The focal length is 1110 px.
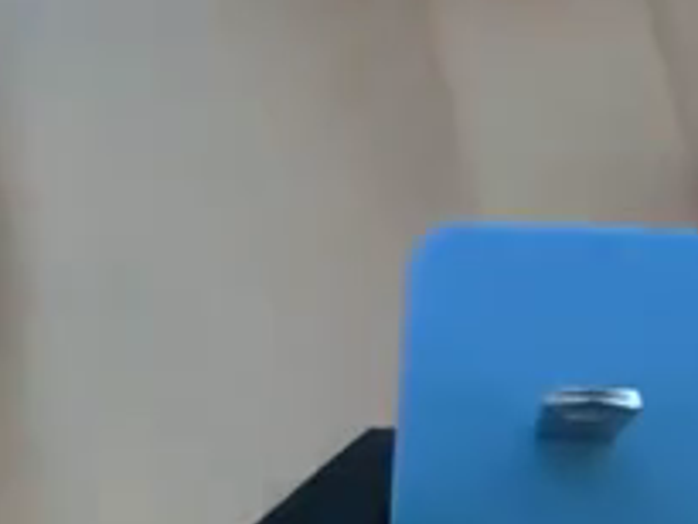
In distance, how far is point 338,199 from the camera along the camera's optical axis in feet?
0.765

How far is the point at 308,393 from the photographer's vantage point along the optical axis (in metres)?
0.215

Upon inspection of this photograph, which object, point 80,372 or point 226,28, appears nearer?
point 80,372

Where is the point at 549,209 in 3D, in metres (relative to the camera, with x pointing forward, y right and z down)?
(0.229, 0.042, -0.011)

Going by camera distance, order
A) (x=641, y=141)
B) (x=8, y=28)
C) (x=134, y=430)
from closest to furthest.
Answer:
(x=134, y=430) → (x=641, y=141) → (x=8, y=28)

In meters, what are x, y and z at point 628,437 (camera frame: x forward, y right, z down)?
(0.084, 0.022, 0.014)

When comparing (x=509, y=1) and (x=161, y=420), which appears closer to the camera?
(x=161, y=420)

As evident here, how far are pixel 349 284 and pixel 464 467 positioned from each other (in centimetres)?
14.0

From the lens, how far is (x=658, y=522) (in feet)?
0.269

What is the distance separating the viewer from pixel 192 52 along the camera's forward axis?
0.822 ft

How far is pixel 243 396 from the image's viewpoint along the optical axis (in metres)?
0.216

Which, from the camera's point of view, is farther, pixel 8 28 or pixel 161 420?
pixel 8 28

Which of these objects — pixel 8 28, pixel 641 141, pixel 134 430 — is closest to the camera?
pixel 134 430

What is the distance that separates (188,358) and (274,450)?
0.084 feet

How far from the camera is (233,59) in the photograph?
249 mm

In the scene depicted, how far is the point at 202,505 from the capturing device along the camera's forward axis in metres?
0.207

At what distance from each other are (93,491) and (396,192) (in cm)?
8.5

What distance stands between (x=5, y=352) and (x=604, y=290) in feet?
0.531

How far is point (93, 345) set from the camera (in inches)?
8.76

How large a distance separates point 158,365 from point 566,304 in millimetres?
144

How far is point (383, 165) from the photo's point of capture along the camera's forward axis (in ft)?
0.774

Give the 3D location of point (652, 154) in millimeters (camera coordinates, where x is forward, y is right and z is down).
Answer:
(233, 65, -23)

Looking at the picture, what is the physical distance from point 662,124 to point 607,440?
0.166 meters
